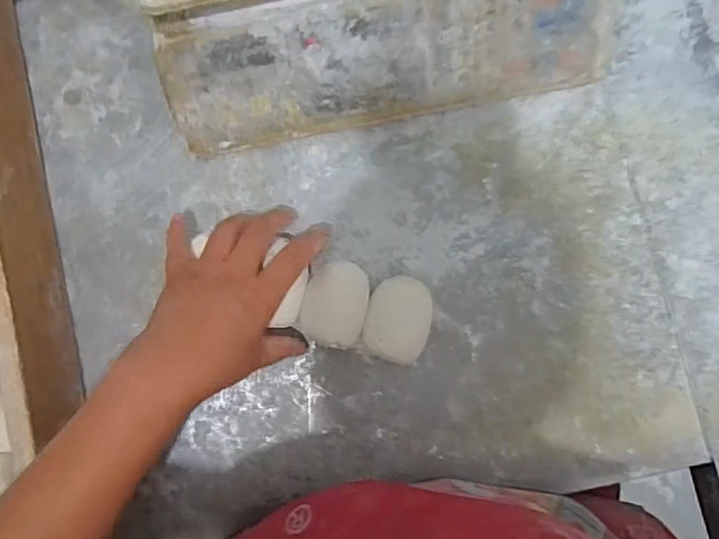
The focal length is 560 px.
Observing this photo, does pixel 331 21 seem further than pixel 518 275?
No

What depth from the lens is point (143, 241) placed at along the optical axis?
455 millimetres

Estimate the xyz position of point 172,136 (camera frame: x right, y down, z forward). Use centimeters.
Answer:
(-15.7, -11.2, 46.0)

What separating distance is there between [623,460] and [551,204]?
0.677 feet

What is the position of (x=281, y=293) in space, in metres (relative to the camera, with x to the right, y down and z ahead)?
(-0.055, 0.017, 0.385)

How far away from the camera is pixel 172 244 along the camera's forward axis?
0.411 metres

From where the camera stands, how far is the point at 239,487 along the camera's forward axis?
1.490ft

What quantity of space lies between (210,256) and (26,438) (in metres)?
0.180

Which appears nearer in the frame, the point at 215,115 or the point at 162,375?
the point at 162,375

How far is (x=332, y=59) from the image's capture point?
40.5cm

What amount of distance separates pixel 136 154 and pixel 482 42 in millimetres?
289

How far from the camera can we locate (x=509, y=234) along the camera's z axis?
448 millimetres

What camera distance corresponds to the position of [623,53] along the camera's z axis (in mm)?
449

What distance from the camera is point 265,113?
0.426m

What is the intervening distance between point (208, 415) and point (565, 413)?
284 millimetres

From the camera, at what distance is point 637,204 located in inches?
17.44

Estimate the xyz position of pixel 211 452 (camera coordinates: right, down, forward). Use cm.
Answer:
(-12.1, 14.8, 44.6)

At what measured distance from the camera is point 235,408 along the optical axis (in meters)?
0.449

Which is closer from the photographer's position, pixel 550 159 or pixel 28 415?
pixel 28 415

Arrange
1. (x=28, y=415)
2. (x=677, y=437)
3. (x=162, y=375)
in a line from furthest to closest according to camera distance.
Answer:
(x=677, y=437) > (x=28, y=415) > (x=162, y=375)

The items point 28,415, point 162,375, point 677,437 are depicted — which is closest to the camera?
point 162,375

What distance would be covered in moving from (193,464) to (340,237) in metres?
0.219

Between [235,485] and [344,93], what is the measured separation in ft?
1.073
